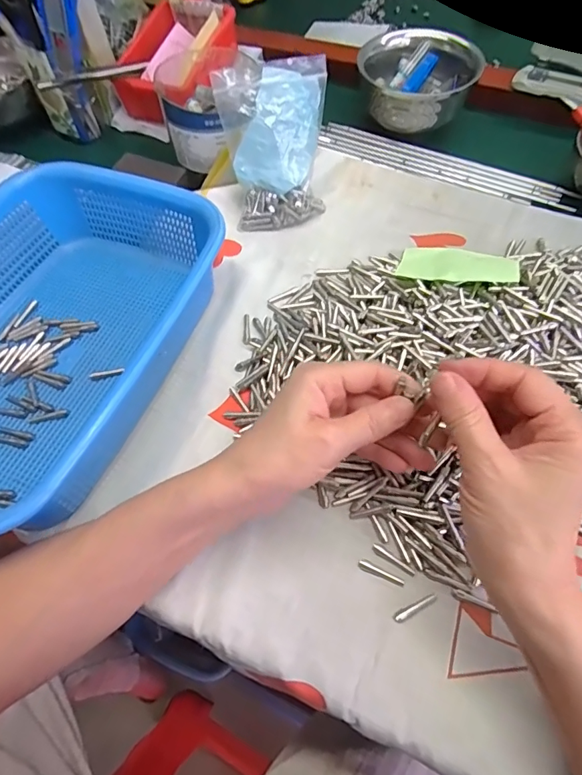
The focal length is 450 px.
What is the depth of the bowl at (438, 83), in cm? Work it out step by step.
Endpoints: (356, 66), (485, 66)
Physical size ~ 13.7 cm
Size in pixels = 485 - 356 = 129 px
Distance = focal length * physical size / size in pixels = 450 * 13.7 / 129 = 47.8 cm
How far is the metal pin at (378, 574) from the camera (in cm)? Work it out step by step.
Endpoints: (358, 562), (404, 582)
Physical size ~ 3.1 cm
Size in pixels = sqrt((404 - 358)**2 + (582 - 562)**2) = 50 px
Distance = focal length * physical size / size in pixels = 450 * 3.1 / 50 = 27.9 cm
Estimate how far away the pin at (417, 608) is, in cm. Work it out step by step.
Endpoints: (393, 620), (436, 596)
Physical size ~ 3.0 cm
Size in pixels = sqrt((436 - 393)**2 + (620 - 596)**2) = 49 px
Distance = focal length * physical size / size in pixels = 450 * 3.0 / 49 = 27.6 cm
